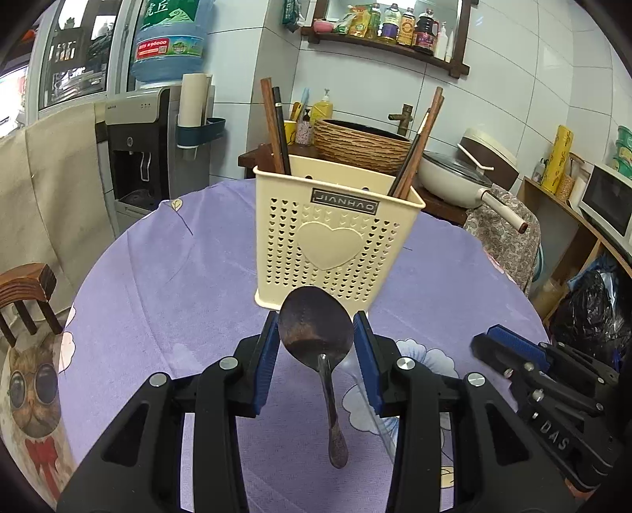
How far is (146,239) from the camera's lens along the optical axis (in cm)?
31.2

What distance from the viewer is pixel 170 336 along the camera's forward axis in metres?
0.207

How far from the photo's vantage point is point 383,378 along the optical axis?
7.4 centimetres

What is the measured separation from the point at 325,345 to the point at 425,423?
0.063 meters

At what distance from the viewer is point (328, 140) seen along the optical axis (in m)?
0.731

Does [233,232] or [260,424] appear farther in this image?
[233,232]

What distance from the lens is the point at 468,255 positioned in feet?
1.389

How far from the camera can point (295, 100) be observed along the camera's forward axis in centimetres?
100.4

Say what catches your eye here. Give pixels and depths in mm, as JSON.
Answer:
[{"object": "dark metal spoon", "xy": [316, 334], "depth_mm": 108}, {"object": "purple tablecloth", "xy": [177, 276], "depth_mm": 273}, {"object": "cream utensil holder", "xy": [332, 248], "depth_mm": 211}]

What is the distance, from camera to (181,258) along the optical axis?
300 mm

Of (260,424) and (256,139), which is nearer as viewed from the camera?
(260,424)

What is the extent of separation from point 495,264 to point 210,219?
1.892 feet

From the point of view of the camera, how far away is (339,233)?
0.202 meters

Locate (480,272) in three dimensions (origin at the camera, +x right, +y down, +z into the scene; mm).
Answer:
(311, 33, 383)

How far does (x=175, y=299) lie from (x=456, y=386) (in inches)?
10.93

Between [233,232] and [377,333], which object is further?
[233,232]

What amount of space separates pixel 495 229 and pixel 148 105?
3.769 feet

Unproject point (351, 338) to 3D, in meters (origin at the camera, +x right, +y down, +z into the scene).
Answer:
(0.017, 0.041, 0.112)
